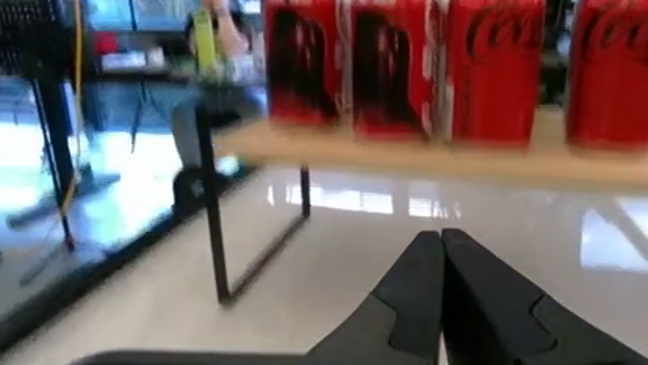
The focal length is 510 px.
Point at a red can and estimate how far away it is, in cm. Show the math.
Pixel: (496, 54)
Edge pixels: (446, 55), (538, 60)
Apparent size = sqrt((538 - 446)^2 + (60 - 55)^2) = 92 px
Physical size: about 6.3 cm
Depth = focal length * physical size / apparent size = 510 * 6.3 / 92 = 34.9 cm
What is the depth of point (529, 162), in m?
0.348
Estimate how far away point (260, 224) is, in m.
0.594
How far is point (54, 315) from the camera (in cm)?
42.1
